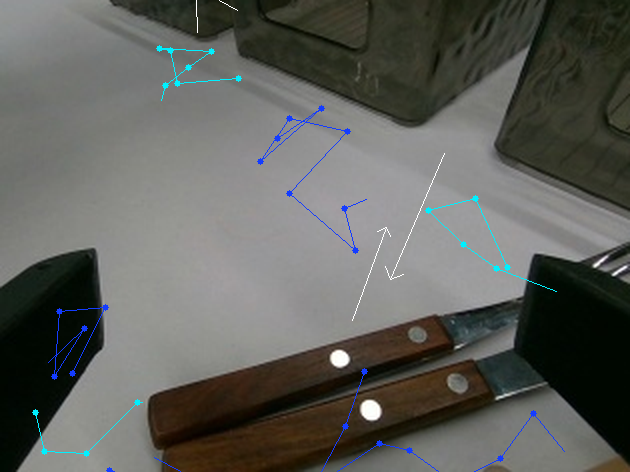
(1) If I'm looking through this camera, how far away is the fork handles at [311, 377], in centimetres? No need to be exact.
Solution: 13
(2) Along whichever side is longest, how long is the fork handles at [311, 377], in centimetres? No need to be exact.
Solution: 10
